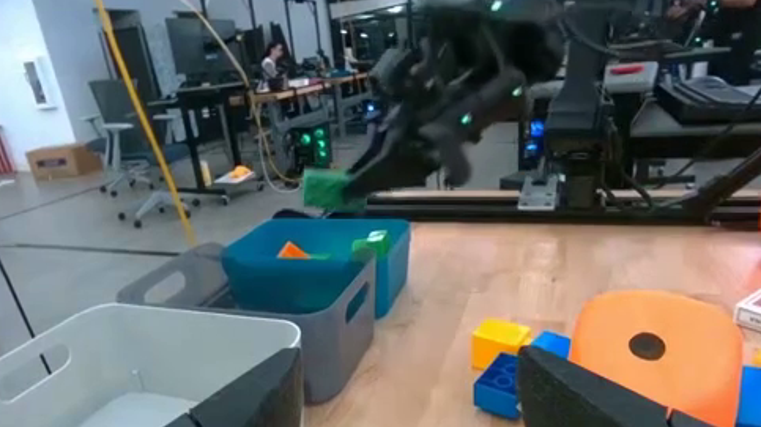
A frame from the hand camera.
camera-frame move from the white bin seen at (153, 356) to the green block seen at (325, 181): 13.1 centimeters right, 15.5 centimeters up and 8.8 centimeters forward
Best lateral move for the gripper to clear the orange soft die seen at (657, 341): left.
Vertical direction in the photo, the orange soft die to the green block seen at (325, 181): up.
